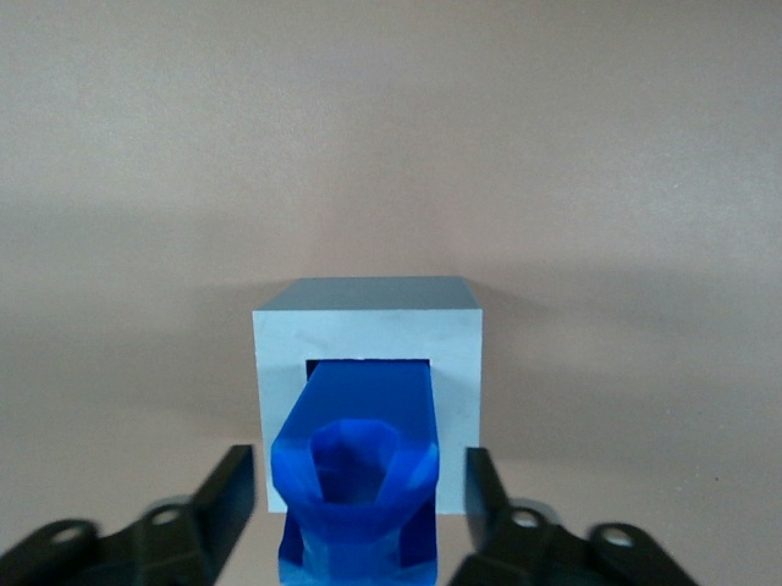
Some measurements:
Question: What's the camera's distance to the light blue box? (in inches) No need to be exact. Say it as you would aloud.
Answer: Seven inches.

